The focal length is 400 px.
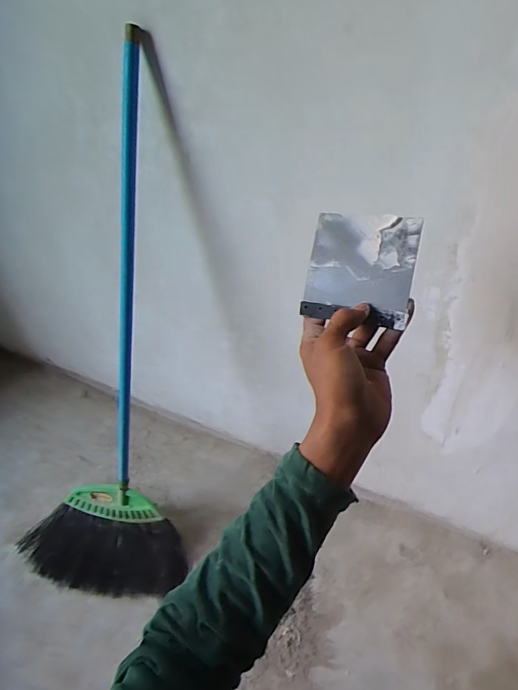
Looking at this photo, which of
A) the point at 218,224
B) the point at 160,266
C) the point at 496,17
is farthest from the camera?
the point at 160,266

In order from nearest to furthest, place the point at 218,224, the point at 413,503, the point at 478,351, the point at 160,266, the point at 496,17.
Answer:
the point at 496,17, the point at 478,351, the point at 218,224, the point at 160,266, the point at 413,503

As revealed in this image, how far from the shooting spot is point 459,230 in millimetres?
466

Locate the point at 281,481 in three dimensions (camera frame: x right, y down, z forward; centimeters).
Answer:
(1.9, 11.4, 33.2)

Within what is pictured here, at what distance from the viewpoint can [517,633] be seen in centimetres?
66.6

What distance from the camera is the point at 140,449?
0.97 metres

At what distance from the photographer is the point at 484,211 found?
1.459 ft

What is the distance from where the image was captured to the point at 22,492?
0.90 meters

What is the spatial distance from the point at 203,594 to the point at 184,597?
0.02 meters

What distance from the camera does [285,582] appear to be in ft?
1.06

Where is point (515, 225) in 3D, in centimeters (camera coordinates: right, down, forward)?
(28.4, -13.2, 43.9)

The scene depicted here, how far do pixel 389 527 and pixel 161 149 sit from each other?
81.2 centimetres

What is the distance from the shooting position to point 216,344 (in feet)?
3.32

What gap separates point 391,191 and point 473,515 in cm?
63.0

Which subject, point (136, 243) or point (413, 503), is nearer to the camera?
point (136, 243)

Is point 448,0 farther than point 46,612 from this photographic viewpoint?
No

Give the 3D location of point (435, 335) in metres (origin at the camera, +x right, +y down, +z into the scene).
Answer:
(0.249, -0.013, 0.558)

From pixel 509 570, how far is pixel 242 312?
2.252 feet

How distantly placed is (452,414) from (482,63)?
0.47 meters

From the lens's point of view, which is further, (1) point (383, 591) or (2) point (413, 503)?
(2) point (413, 503)

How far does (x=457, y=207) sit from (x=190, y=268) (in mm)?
494

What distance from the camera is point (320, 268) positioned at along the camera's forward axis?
382mm

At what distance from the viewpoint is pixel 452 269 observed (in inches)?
19.47
